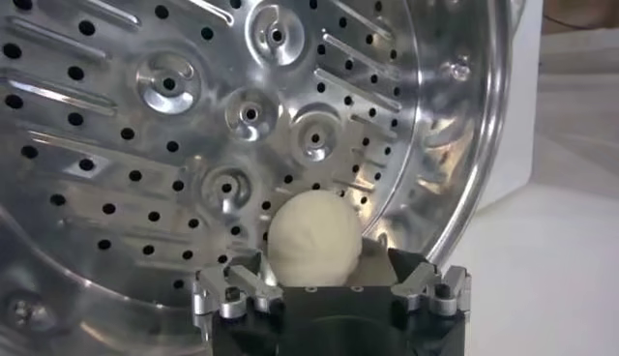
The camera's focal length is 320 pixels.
Quick one: how much further out is the steamer at (464, 145) than point (21, 219)? around 0.059 m
Is point (110, 154) nearer to the point the photo was taken from than point (231, 211)? (Y/N) Y
What's the z-distance of the bun at (314, 242) from the camera? around 0.237 m
